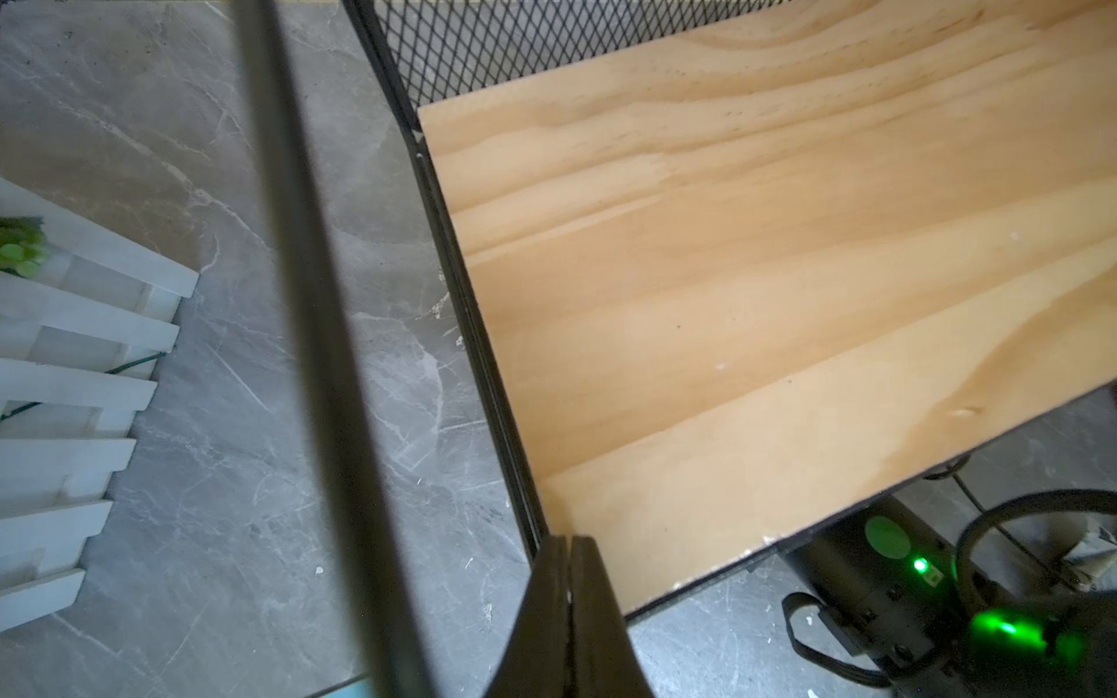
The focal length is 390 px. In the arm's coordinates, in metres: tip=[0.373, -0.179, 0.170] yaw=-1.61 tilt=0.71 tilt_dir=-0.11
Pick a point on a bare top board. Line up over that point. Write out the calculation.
Bare top board: at (785, 216)
Where the gripper would land: (543, 485)
Gap right in the picture ≈ 0.081 m
Gap up in the picture ≈ 0.097 m
Picture right, in the arm's axes = (cos(yaw), sin(yaw)) = (cos(-1.61), sin(-1.61)) = (-0.039, -0.999)
Picture up, in the arm's axes = (-sin(yaw), cos(yaw)) = (0.999, -0.039)
Move = gap right · picture right + gap up · picture up = 0.081 · (-0.039, -0.999) + 0.097 · (0.999, -0.039) = (0.094, -0.085) m
Goal = tip + move = (0.373, -0.179) + (0.094, -0.085) = (0.467, -0.264) m
Distance to move = √(0.094² + (-0.085)²) = 0.127 m
Lined up already (within 0.02 m)? 0.127 ≥ 0.02, so no
